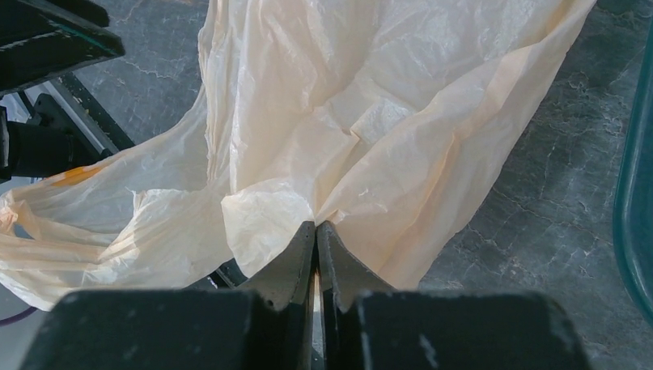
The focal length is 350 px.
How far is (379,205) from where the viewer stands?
0.154m

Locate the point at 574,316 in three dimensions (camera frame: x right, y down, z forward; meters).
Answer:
(0.158, 0.084, 0.223)

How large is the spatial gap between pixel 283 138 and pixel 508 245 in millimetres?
168

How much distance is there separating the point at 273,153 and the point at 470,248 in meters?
0.154

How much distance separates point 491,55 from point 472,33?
19 mm

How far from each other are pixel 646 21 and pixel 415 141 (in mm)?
178

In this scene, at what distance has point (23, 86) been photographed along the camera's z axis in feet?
0.686

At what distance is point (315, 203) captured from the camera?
0.160m

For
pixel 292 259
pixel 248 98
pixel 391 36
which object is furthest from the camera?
pixel 391 36

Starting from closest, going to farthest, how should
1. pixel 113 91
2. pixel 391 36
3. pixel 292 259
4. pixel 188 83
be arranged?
pixel 292 259, pixel 391 36, pixel 188 83, pixel 113 91

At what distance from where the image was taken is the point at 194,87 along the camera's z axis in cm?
36.2

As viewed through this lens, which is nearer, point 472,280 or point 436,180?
point 436,180

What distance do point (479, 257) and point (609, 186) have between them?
89 mm

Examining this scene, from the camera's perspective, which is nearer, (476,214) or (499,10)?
(499,10)

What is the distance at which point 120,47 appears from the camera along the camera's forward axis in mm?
236

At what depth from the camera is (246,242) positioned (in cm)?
18.0

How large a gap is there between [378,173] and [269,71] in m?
0.105

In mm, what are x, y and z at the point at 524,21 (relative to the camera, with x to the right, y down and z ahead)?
(115, -95, 205)

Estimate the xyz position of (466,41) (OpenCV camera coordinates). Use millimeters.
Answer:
(87, -89, 217)

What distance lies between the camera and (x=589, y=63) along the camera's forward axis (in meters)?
0.226

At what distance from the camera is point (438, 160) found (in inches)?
6.52

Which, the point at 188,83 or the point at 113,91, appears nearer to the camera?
the point at 188,83

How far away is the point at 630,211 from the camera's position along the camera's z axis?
14.6cm
